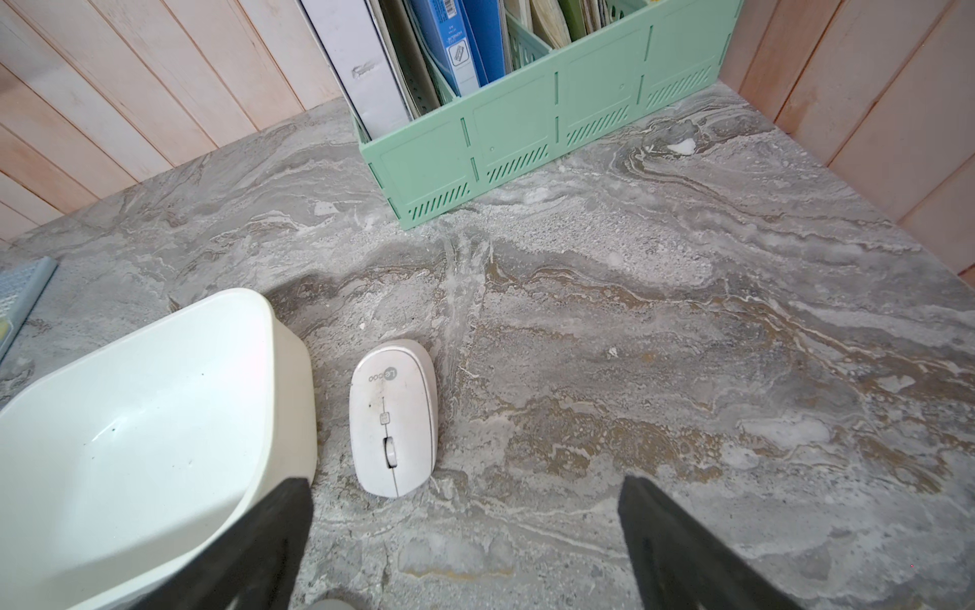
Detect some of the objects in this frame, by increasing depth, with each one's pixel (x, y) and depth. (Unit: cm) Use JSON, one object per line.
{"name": "white computer mouse", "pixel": [393, 413], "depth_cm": 22.2}
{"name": "blue binder", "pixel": [444, 25], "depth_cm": 24.1}
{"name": "white binder", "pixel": [347, 33], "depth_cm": 24.7}
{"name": "green plastic file organizer", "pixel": [654, 55], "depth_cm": 28.4}

